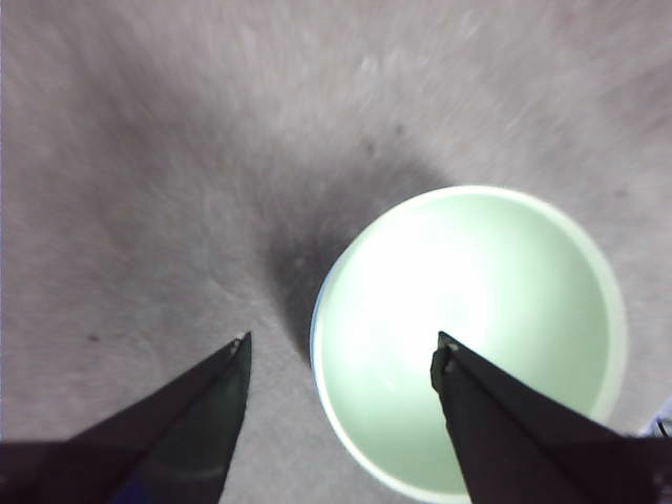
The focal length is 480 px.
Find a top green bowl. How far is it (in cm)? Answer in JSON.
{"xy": [484, 265], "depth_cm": 27.3}
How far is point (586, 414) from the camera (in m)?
0.24
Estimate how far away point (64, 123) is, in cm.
26.6
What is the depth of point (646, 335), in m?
0.33
